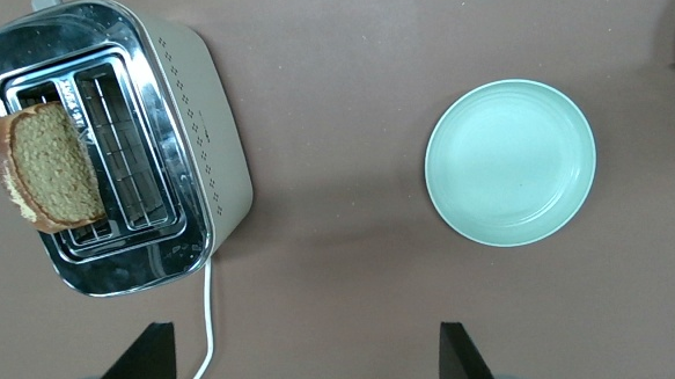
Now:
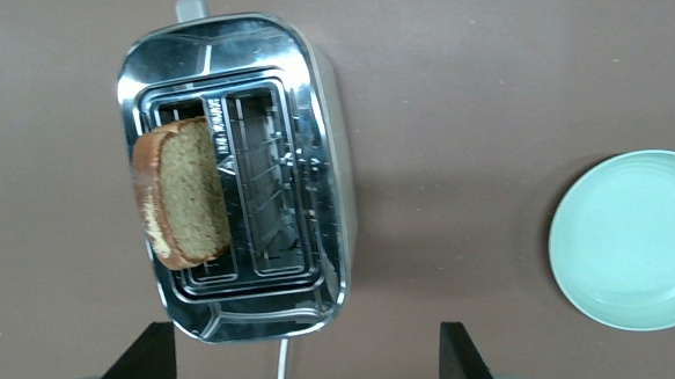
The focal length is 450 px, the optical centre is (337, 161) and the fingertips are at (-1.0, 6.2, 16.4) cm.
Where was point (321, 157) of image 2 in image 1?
[164, 117]
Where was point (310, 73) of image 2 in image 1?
[146, 45]
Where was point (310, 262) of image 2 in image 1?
[174, 212]
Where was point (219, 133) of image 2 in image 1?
[74, 110]
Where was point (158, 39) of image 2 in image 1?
[5, 33]
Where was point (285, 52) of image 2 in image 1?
[118, 30]
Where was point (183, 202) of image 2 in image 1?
[47, 173]
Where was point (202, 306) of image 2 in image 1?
[87, 265]
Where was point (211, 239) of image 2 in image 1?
[87, 205]
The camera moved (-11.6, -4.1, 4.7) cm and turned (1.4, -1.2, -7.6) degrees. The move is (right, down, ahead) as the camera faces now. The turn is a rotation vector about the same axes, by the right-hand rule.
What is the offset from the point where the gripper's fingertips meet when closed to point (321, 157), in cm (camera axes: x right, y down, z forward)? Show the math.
In image 1: (164, 117)
Lens distortion: small
Without the rotation = (164, 117) rotated by (-1.4, 1.2, 7.6) degrees = (182, 107)
Parallax in x = 182 - 321 = -139 px
Pixels from centre = 182 - 337 = -155 px
Depth = (focal length * move right - pixels from centre * move ahead) / parallax = (450 * (-11.6) - (-155) * 4.7) / (-139) = (-5220 - (-728.5)) / (-139) = -4491.5 / (-139) = 32.3 cm
Right of the camera = (x - centre x) * depth / focal length = (321 - 337) * 32.3 / 450 = -1.1 cm
Down from the camera = (y - centre y) * depth / focal length = (157 - 161) * 32.3 / 450 = -0.3 cm
Offset = (right, down, depth) - fingertips = (-1.1, -0.3, 32.3) - (-1.0, 6.2, 16.4) = (-0.1, -6.5, 15.9) cm
Would closing now pinch that exact spot? no
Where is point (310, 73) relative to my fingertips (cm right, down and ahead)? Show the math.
In image 1: (146, 45)
Lens distortion: small
Without the rotation = (146, 45) rotated by (-1.4, 1.2, 7.6) degrees = (174, 34)
Parallax in x = 174 - 310 = -136 px
Pixels from centre = 174 - 337 = -163 px
Depth = (focal length * move right - pixels from centre * move ahead) / parallax = (450 * (-11.6) - (-163) * 4.7) / (-136) = (-5220 - (-766.1)) / (-136) = -4453.9 / (-136) = 32.7 cm
Right of the camera = (x - centre x) * depth / focal length = (310 - 337) * 32.7 / 450 = -2.0 cm
Down from the camera = (y - centre y) * depth / focal length = (73 - 161) * 32.7 / 450 = -6.4 cm
Offset = (right, down, depth) - fingertips = (-2.0, -6.4, 32.7) - (-1.0, 6.2, 16.4) = (-1.0, -12.6, 16.3) cm
Would closing now pinch that exact spot? no
